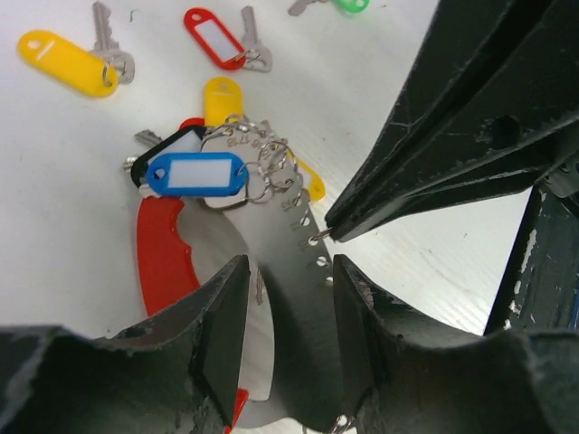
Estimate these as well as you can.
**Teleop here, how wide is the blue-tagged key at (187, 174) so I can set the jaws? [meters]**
0.022 m

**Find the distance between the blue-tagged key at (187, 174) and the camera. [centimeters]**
16.7 cm

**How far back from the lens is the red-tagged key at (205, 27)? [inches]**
8.8 in

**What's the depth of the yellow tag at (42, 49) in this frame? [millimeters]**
178 mm

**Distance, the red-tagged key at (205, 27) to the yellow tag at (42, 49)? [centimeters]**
9.1 cm

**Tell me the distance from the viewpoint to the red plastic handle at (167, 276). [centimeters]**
16.4 cm

